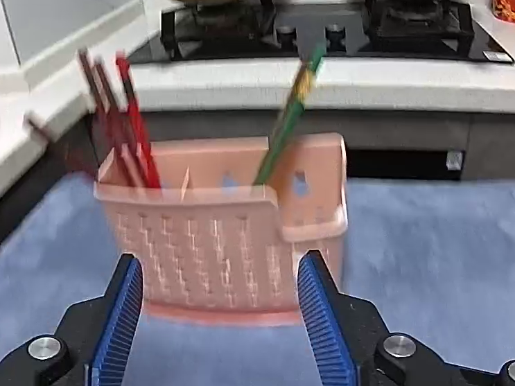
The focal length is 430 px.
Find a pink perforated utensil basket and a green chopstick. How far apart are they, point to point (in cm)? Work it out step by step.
Pink perforated utensil basket: at (217, 245), depth ~ 31.4 cm
Green chopstick: at (306, 76), depth ~ 29.5 cm
Difference in the image plane ~ 13.7 cm
Depth difference = 31.4 - 29.5 = 1.9 cm
Total distance = sqrt(difference in the image plane**2 + depth difference**2) = sqrt(13.7**2 + 1.9**2) = 13.8 cm
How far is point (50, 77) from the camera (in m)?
0.855
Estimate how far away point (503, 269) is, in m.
0.349
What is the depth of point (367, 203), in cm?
47.1
